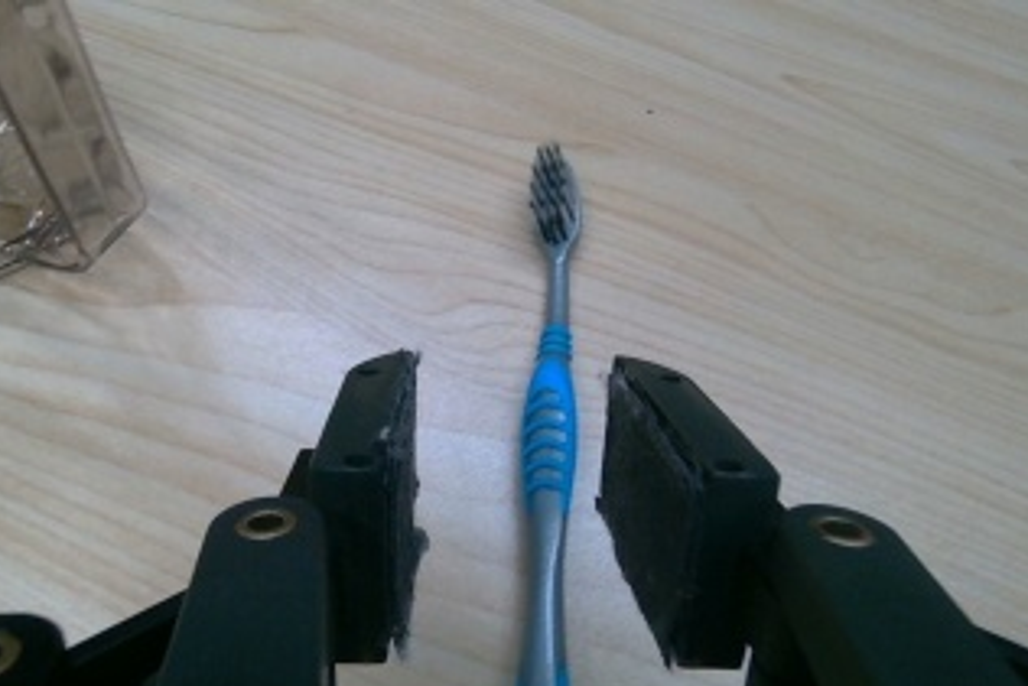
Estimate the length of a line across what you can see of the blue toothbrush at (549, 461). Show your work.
True size ≈ 1.2 cm
Endpoints: (522, 461), (574, 462)
Size in the image = sqrt((574 - 522)^2 + (462 - 461)^2) = 52 px
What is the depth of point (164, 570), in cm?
15.5
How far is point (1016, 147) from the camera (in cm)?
22.8
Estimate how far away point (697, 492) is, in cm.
7.4
